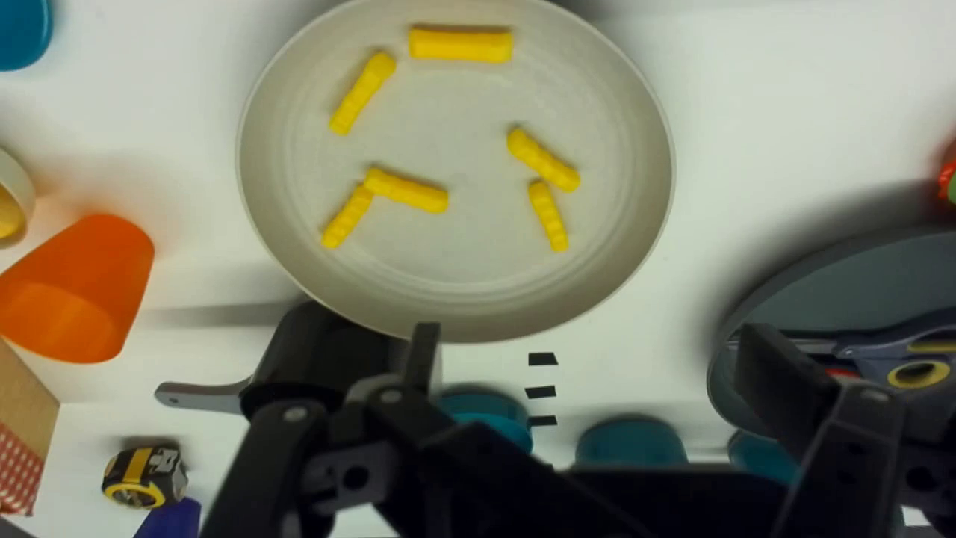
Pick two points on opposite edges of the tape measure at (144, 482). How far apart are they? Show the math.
True size ≈ 6.4 cm
Edges: (140, 446), (147, 509)
Size in pixels = √((147 - 140)² + (509 - 446)²) = 63 px
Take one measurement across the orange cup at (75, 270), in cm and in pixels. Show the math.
True size ≈ 9.6 cm
Edges: (50, 359), (92, 214)
Size in pixels = √((92 - 50)² + (359 - 214)²) = 151 px
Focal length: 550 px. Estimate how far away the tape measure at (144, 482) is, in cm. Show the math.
Depth = focal length · true size / size in pixels = 550 · 6.4 / 63 = 55.9 cm
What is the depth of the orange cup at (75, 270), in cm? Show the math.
Depth = focal length · true size / size in pixels = 550 · 9.6 / 151 = 35.0 cm
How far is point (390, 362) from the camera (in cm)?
40.2
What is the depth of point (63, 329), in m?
0.344
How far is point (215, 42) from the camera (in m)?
0.290
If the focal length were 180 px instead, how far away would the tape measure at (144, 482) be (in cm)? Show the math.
Depth = focal length · true size / size in pixels = 180 · 6.4 / 63 = 18.3 cm
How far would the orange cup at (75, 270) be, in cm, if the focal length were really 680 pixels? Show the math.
Depth = focal length · true size / size in pixels = 680 · 9.6 / 151 = 43.2 cm
